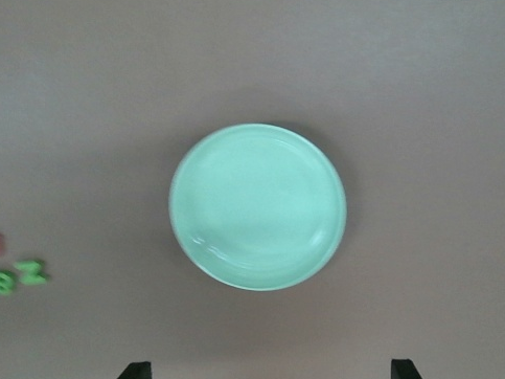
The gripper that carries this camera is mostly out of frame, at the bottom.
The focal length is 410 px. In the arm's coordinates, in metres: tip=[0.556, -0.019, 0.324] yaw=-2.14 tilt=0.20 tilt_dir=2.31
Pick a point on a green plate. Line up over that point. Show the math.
Green plate: at (259, 208)
Going straight down, the gripper lands at: (299, 187)
Error right in the image ~ -0.048 m
Error up in the image ~ -0.026 m
Image right, in the arm's axes = (cos(yaw), sin(yaw)) = (cos(-2.14), sin(-2.14)) = (-0.539, -0.842)
Image up, in the arm's axes = (-sin(yaw), cos(yaw)) = (0.842, -0.539)
Move = error right * image right + error up * image up = -0.048 * (-0.539, -0.842) + (-0.026) * (0.842, -0.539) = (0.004, 0.054) m
Target = tip + move = (0.556, -0.019) + (0.004, 0.054) = (0.560, 0.035) m
Length of the move = sqrt(0.004**2 + 0.054**2) = 0.054 m
Lined up already (within 0.02 m)? 0.054 >= 0.02, so no
